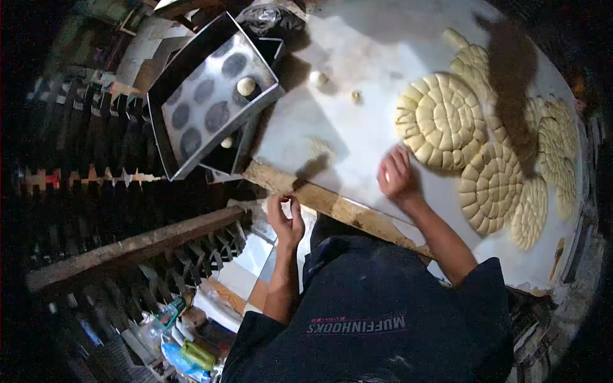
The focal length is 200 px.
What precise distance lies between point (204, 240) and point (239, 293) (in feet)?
3.314

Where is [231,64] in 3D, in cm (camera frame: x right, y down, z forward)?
(-23.0, -35.6, 44.3)

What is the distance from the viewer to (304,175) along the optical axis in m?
0.512

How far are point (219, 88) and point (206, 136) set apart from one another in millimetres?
144

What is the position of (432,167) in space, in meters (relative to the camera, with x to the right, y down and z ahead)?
(0.311, -0.055, 0.438)

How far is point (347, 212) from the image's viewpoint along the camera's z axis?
503 millimetres

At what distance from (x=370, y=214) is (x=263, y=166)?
317 mm

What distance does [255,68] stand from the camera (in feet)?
1.442

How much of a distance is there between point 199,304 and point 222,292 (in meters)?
0.492

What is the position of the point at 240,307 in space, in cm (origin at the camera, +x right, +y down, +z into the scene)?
(-80.9, 132.6, 179.4)

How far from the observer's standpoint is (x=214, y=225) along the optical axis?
4.034ft

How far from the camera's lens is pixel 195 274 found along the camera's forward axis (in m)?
1.049

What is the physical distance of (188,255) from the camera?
93.4 centimetres

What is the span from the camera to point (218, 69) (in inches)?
17.82

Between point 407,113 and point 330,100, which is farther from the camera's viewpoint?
point 330,100

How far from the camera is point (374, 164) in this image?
0.473 meters

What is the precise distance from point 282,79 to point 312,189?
0.323 metres

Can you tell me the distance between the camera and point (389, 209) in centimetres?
47.7

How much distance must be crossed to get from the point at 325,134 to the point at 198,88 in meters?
0.420

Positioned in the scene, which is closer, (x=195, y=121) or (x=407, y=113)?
(x=407, y=113)
